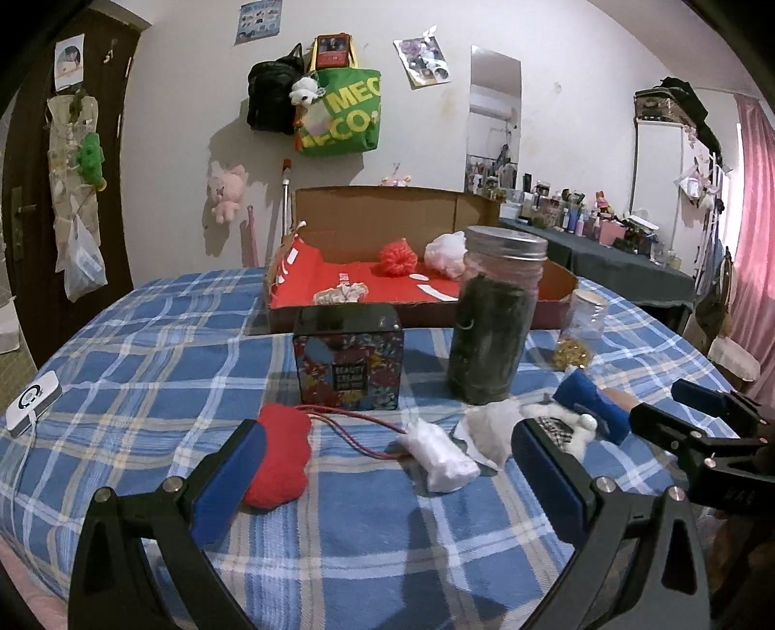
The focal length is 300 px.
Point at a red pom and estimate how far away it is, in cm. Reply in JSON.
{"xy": [397, 259], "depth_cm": 44.1}
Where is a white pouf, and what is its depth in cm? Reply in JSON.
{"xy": [448, 252], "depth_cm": 44.9}
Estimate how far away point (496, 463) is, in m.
0.16
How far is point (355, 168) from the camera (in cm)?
115.6
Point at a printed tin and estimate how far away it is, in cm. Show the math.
Position in the image: (349, 364)
Opposite edges: (294, 357), (402, 357)
Apparent span = 402 - 294 = 108 px
Real span ≈ 6.8 cm
Distance = focal length × real span / apparent span = 300 × 6.8 / 108 = 18.9 cm
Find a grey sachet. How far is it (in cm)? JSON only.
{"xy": [489, 432], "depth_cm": 17.6}
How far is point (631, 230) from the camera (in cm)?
114.4
